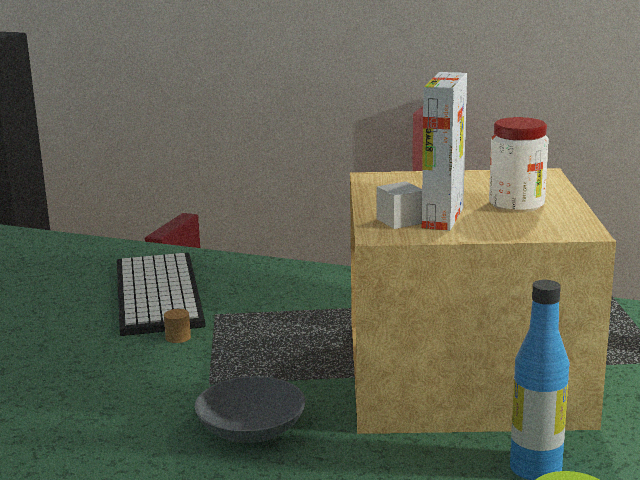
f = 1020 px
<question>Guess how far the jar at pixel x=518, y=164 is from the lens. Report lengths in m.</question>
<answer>1.26 m</answer>
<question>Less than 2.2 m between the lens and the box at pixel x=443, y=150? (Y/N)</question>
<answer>Y</answer>
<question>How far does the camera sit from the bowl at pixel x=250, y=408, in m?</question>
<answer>1.32 m</answer>
